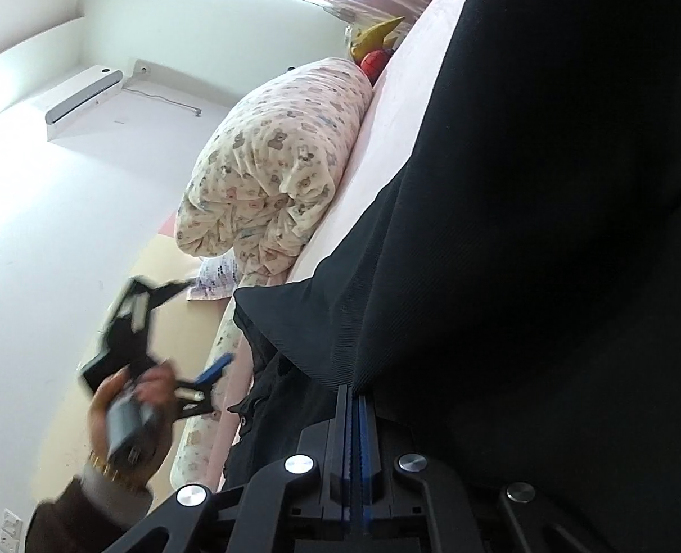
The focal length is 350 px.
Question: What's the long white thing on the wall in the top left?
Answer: It looks like a wall-mounted air conditioner.

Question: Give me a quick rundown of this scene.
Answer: It's a bedroom seen at a tilted angle, with a bed holding bunched-up patterned bedding and a large piece of black fabric. The jaws at the bottom are closed on the fabric, and a hand on the left holds a second gripper-like device. The walls are pale, with a wall-mounted unit high up.

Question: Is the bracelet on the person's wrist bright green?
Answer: No, it's gold-coloured.

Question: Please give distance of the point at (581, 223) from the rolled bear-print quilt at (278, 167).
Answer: It's about 23.7 inches.

